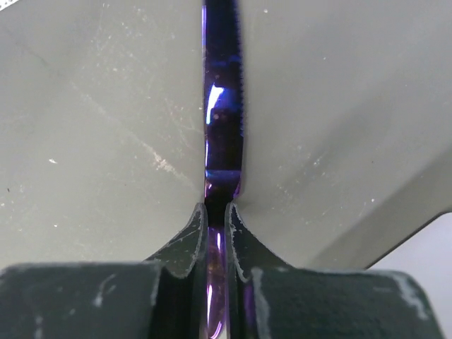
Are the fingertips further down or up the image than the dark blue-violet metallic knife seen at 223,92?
Down
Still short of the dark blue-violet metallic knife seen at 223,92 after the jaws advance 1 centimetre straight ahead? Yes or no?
Yes
